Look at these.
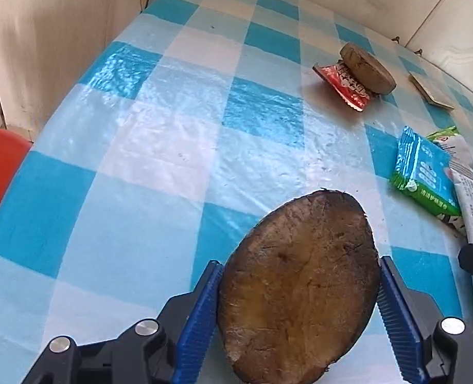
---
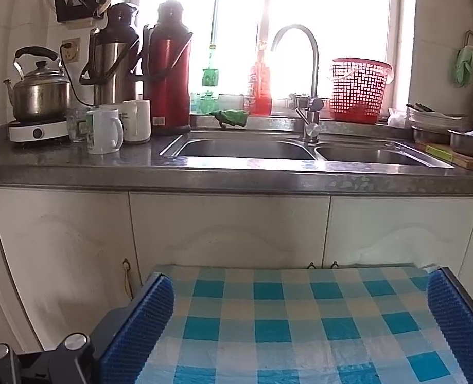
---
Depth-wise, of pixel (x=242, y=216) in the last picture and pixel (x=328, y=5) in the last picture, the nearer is pixel (x=242, y=216) in the last picture.
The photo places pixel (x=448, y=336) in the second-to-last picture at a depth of 6.2 centimetres.
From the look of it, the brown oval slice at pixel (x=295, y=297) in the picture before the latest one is 10.2 centimetres from the camera.
